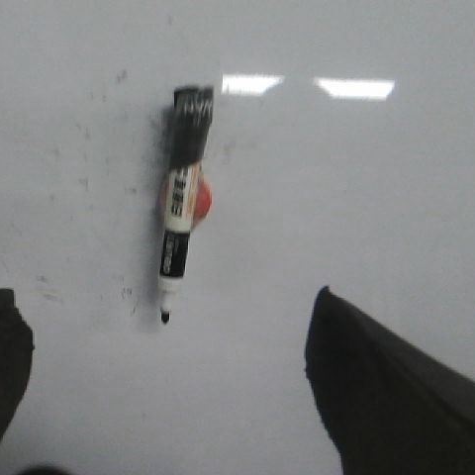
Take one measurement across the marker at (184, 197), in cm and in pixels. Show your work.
True span ≈ 11.2 cm
Opposite edges: (176, 291), (194, 87)
Span in the image = √((194 − 176)² + (291 − 87)²) = 205 px
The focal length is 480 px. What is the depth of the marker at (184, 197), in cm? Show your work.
Depth = focal length × true span ÷ span in the image = 480 × 11.2 ÷ 205 = 26.2 cm
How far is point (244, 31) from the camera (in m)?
0.268
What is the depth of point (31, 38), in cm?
27.1
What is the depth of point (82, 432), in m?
0.320
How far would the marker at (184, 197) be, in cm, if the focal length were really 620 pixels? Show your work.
Depth = focal length × true span ÷ span in the image = 620 × 11.2 ÷ 205 = 33.9 cm
